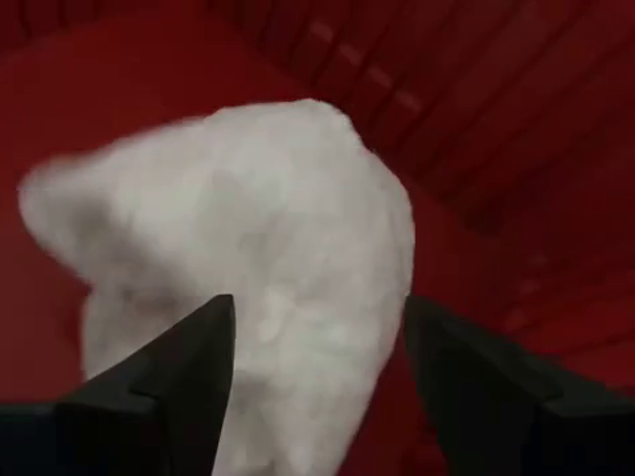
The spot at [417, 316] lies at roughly 10.0 centimetres from the camera.
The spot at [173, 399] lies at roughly 6.0 centimetres from the camera.
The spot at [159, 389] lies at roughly 5.9 centimetres from the camera.
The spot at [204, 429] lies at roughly 7.6 centimetres from the camera.
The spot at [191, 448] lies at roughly 6.9 centimetres from the camera.
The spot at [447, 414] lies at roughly 8.6 centimetres from the camera.
